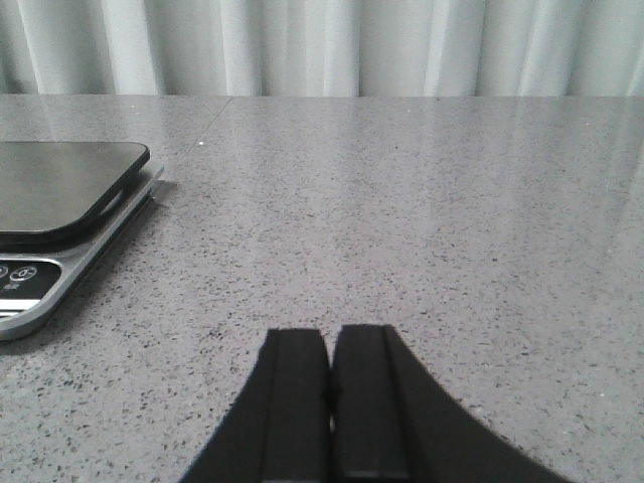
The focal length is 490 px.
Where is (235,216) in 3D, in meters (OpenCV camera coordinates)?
(-0.059, -0.009, 0.354)

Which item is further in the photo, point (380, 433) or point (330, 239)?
point (330, 239)

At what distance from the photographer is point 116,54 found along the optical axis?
2.211 ft

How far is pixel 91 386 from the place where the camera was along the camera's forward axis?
212 mm

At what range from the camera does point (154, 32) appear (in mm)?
651

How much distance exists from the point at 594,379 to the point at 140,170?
0.32 m

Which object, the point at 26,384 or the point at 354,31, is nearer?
the point at 26,384

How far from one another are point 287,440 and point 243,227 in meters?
0.27

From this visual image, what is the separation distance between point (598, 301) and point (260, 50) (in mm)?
542

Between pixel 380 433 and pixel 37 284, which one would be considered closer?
pixel 380 433

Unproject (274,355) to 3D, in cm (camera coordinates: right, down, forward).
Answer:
(-0.9, 2.5, 9.8)

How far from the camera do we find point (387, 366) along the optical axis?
0.10 m

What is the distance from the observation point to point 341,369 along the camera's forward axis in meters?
0.09

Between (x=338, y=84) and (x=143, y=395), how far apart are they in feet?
1.79

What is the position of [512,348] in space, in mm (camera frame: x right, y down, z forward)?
(90, 55, 232)

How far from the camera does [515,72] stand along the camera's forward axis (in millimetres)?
664

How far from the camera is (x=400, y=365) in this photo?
0.302ft

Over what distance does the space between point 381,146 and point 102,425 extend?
0.36m

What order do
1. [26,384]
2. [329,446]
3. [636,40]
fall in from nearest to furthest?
[329,446], [26,384], [636,40]

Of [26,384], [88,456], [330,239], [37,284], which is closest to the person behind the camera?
[88,456]

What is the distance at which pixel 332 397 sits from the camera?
9.0 cm

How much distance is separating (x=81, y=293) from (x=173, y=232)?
76 mm

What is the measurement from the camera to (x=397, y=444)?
0.08 m
